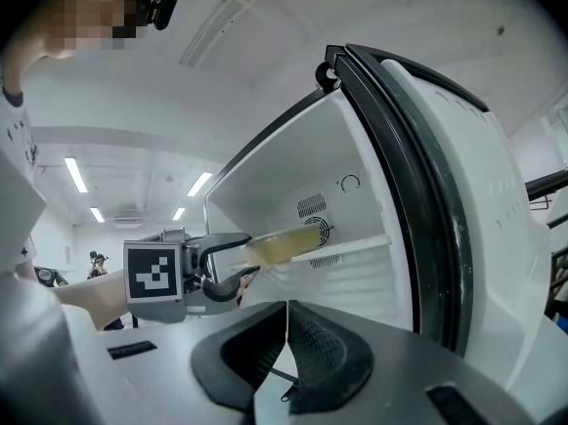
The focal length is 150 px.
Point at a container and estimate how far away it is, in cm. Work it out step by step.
Position in the image: (285, 243)
Edge pixels: (280, 232), (288, 261)
Size in pixels = √((288 − 280)² + (261 − 232)²) = 30 px
True size ≈ 5.1 cm
Distance = focal length × true size / size in pixels = 150 × 5.1 / 30 = 25.5 cm
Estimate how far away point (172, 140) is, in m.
0.99
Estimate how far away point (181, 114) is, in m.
1.05
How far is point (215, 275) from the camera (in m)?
0.33
